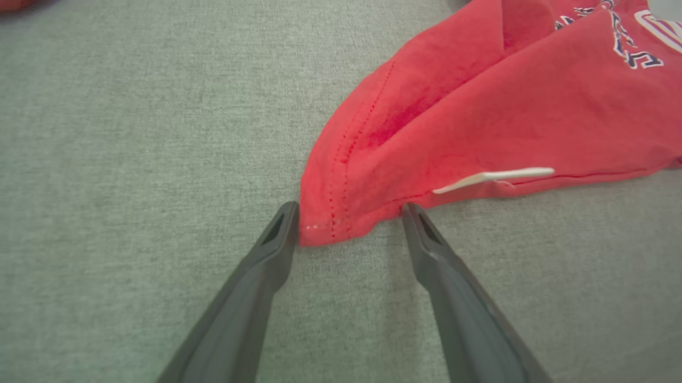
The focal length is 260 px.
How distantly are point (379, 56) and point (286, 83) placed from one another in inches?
2.24

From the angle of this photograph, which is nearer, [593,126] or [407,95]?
[407,95]

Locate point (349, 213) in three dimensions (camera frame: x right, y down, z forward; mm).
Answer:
(4, 4, 96)

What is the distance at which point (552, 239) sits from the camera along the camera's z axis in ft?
0.37

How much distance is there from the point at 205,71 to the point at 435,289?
5.30 inches

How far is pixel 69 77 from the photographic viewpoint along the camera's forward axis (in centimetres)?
10.7

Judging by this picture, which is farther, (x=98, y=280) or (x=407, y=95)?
(x=407, y=95)

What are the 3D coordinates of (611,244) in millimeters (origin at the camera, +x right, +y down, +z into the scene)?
(133, 21, 118)

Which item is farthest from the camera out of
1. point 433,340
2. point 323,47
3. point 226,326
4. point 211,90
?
point 323,47

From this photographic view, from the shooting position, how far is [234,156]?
0.10 metres

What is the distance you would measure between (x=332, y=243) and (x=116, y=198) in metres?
0.08

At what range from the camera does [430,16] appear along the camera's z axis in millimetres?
172

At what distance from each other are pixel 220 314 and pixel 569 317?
0.14 meters

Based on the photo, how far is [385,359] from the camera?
0.09m

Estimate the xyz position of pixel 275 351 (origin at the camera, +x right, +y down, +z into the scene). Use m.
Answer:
(-0.022, 0.051, 0.085)

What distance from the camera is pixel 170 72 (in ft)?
0.38

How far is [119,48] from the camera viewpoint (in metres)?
0.12

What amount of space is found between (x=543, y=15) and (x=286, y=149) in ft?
0.59

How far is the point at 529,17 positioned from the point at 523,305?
0.17m

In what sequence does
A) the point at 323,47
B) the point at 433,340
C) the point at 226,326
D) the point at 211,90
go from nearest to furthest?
the point at 226,326, the point at 433,340, the point at 211,90, the point at 323,47

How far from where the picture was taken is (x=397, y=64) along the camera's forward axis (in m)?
0.11

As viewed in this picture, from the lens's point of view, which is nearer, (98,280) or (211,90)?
(98,280)

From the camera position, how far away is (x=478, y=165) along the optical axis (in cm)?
11.7
